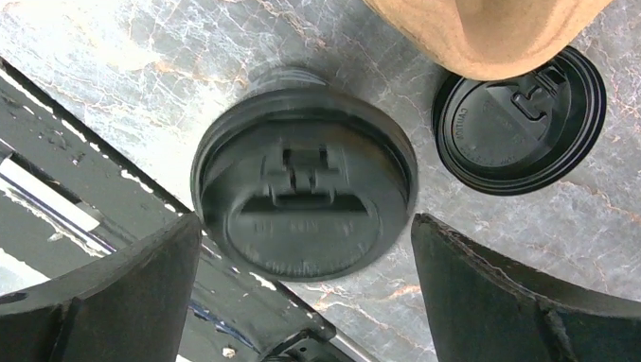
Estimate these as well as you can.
**Question:** Depth estimate for the spot at pixel (120, 96), please. No need to be exact. Use a full sentence.
**Answer:** The distance from the camera to the spot at pixel (120, 96) comes out to 9 inches.

**Question:** camera to the spot at pixel (577, 16) distance pls
No need to be exact. Use a full sentence.
**Answer:** From the viewpoint of this photo, the spot at pixel (577, 16) is 7 inches away.

**Question:** What's the depth to the spot at pixel (278, 83)? No need to be exact. Use a full sentence.
**Answer:** The estimated depth of the spot at pixel (278, 83) from the camera is 10 inches.

**Question:** Distance, the spot at pixel (503, 217) to the spot at pixel (577, 16)? No need to be exact. Use a full sentence.
**Answer:** The spot at pixel (503, 217) and the spot at pixel (577, 16) are 7 inches apart.

**Question:** Estimate the distance that separates the spot at pixel (278, 83) and the spot at pixel (531, 308). No need to be exact. Use a full sentence.
**Answer:** A straight line from the spot at pixel (278, 83) to the spot at pixel (531, 308) would be 8 inches long.

**Question:** What's the range from the camera to the spot at pixel (503, 217)? No need to be exact. Use a full sentence.
**Answer:** The spot at pixel (503, 217) is at a depth of 12 inches.

**Question:** So how far is the spot at pixel (120, 96) from the spot at pixel (216, 91)? No need to be exact. Use a full sentence.
**Answer:** The estimated distance from the spot at pixel (216, 91) to the spot at pixel (120, 96) is 2 inches.

**Question:** Is the spot at pixel (41, 331) nearer than 4 inches to the camera or not? Yes or no?
**Answer:** Yes.

